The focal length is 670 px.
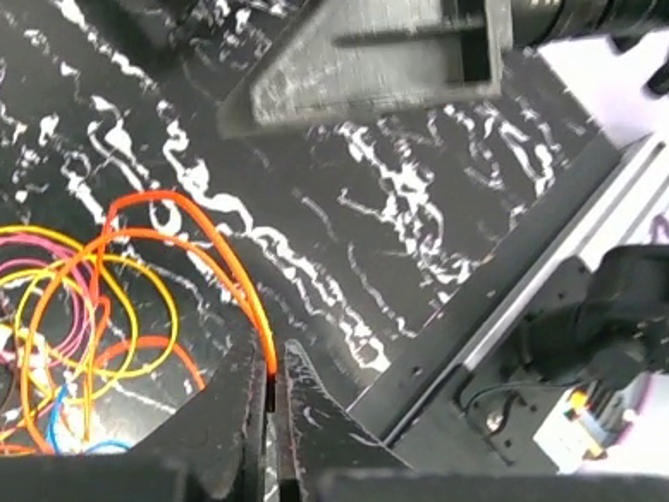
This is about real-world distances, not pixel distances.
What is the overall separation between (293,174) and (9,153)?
0.206 metres

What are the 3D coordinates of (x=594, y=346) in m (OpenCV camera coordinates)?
(0.180, 0.067, 0.478)

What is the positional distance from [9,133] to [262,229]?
186 millimetres

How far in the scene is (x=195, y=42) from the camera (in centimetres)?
52.2

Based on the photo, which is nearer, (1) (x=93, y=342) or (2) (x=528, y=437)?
(1) (x=93, y=342)

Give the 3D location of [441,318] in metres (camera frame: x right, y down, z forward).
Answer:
(0.086, 0.055, 0.552)

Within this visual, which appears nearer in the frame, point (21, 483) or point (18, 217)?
point (21, 483)

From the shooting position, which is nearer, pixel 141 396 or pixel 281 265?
pixel 141 396

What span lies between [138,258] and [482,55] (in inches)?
11.63

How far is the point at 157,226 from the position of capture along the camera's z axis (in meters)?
0.461

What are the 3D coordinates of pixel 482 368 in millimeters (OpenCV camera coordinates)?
(116, 93, 538)

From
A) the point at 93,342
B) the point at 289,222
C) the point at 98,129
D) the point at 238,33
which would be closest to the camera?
the point at 93,342

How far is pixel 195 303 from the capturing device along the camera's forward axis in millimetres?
457

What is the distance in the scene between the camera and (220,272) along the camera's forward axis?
0.470 m

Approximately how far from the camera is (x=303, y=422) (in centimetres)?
9.2

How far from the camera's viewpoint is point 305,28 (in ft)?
0.732

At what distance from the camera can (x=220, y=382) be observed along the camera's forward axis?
0.354 ft

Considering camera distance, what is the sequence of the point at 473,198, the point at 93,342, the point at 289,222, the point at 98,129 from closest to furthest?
the point at 93,342
the point at 98,129
the point at 289,222
the point at 473,198

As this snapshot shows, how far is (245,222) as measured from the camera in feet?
1.617

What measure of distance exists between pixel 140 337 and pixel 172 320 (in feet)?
0.080

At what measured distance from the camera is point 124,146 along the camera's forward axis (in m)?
0.468

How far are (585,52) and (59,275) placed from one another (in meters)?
0.589

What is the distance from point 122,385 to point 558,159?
46.4 centimetres
